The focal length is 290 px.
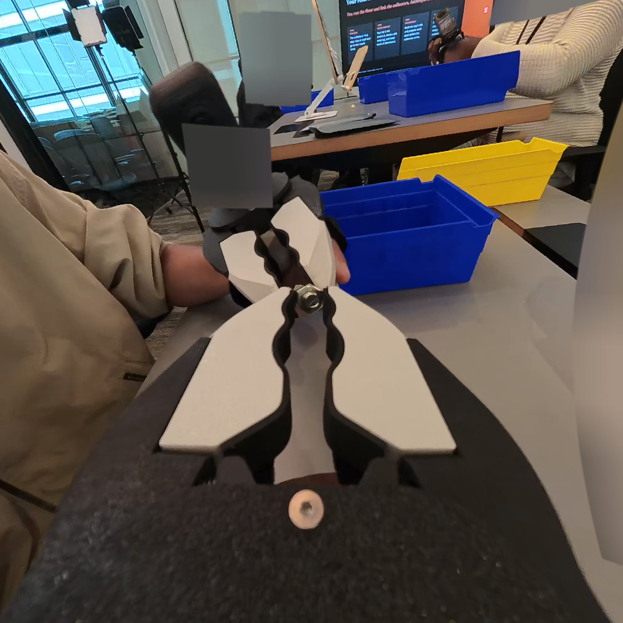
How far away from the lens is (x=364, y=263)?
1.292 feet

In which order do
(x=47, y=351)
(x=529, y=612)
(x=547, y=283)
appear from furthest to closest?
1. (x=547, y=283)
2. (x=47, y=351)
3. (x=529, y=612)

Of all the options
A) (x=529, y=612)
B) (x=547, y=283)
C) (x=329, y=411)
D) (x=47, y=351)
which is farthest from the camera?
(x=547, y=283)

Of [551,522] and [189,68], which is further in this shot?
[189,68]

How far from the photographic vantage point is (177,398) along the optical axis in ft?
0.240

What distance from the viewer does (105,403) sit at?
1.131 ft

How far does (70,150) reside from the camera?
3.658 metres

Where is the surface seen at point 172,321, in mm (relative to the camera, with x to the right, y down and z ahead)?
(-781, 58, 1609)

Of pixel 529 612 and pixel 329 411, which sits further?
pixel 329 411

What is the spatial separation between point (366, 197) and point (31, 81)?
5422 mm

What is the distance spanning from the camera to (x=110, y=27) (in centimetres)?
256.4

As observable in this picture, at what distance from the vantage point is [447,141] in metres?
0.717

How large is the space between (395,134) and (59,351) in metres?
0.759

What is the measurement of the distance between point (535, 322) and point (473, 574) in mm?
390

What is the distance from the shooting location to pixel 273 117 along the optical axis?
6.865ft

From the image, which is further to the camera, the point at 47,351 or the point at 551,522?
the point at 47,351

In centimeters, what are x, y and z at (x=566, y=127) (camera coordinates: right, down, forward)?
(89.3, -64.6, 100.7)

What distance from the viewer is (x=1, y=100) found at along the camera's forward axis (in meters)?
0.580

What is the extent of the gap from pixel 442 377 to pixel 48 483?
39.9 cm

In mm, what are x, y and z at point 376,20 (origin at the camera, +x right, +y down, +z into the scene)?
(650, -2923, 2881)

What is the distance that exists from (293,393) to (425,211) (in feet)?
1.416

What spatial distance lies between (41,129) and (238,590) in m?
5.549

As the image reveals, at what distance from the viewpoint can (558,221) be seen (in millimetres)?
527
